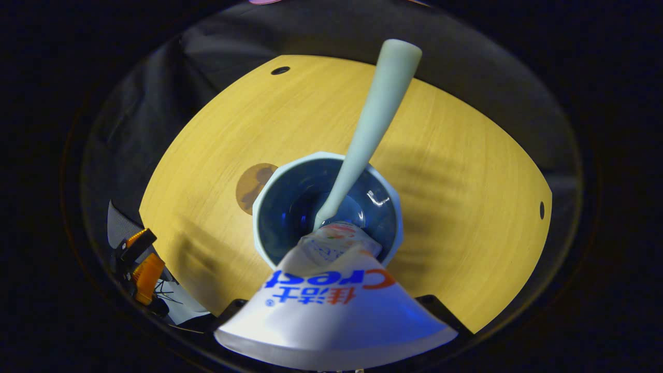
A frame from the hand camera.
Find the distance between point (x=220, y=284) and the camera. About 7.1 inches.
Is it point (x=440, y=159) or point (x=331, y=103) that's farther from the camera? Point (x=331, y=103).
I want to know how far point (x=455, y=166) is from the camera. About 8.3 inches.
Camera distance of point (x=442, y=186)? About 8.1 inches.
Determine the distance from point (x=455, y=166) to point (x=440, y=159). About 1.2 inches.
Depth-wise, how much farther is point (x=292, y=93) than point (x=236, y=273)? About 3.6 inches.
